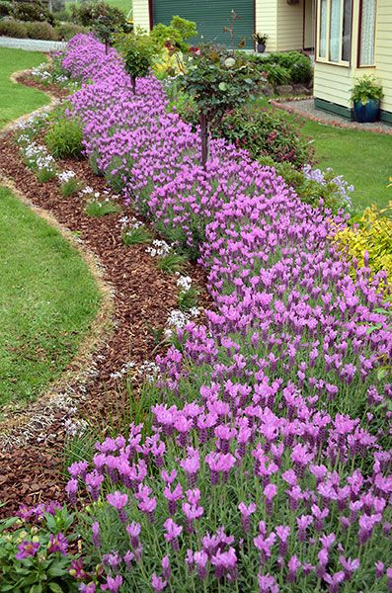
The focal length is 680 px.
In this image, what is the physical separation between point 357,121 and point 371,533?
1430cm

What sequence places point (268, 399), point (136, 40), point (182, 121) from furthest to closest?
point (136, 40)
point (182, 121)
point (268, 399)

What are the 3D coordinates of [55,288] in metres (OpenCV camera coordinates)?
(-1.28, -0.08, 6.23)

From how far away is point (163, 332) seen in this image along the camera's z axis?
552 cm

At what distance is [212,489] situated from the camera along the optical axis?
2639mm

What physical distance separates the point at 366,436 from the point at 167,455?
0.92 m

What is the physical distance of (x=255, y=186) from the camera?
737cm

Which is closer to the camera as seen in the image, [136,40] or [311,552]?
[311,552]

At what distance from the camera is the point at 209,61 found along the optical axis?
7812 millimetres

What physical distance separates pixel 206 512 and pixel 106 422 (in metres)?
1.65

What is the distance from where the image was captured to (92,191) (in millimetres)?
8641

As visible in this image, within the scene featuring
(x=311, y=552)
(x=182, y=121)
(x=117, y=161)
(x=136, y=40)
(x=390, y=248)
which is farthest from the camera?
(x=136, y=40)

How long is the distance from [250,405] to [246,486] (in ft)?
1.89

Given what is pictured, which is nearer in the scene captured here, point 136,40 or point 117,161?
point 117,161

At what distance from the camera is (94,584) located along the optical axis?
2.46 m

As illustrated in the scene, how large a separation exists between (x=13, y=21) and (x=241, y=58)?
26699 millimetres

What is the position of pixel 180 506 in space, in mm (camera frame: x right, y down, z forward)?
(-65, 865, 2812)

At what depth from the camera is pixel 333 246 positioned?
5.82 metres

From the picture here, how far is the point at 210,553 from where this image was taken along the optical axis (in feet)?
7.71

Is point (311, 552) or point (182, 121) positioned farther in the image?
point (182, 121)

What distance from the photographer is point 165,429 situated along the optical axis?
10.1 ft

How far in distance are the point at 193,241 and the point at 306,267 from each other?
201cm

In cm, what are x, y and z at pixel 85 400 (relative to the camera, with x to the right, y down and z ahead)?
(-76, 72, 469)
